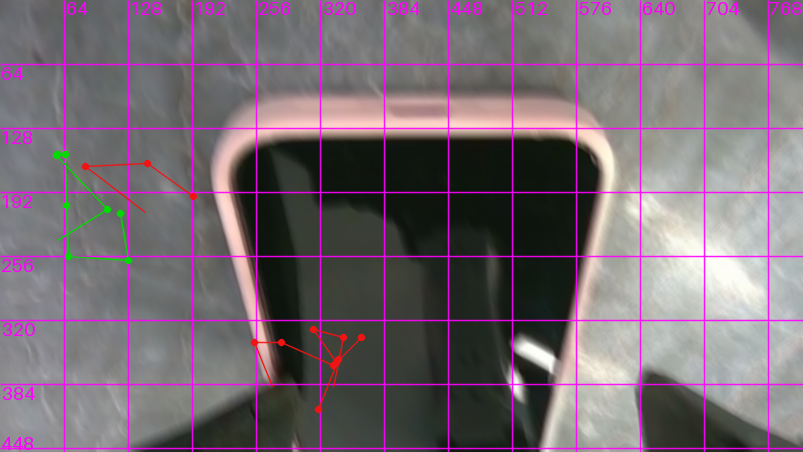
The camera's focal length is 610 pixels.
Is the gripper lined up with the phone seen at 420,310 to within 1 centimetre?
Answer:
no
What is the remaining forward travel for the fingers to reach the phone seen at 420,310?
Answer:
It's 0.7 centimetres.
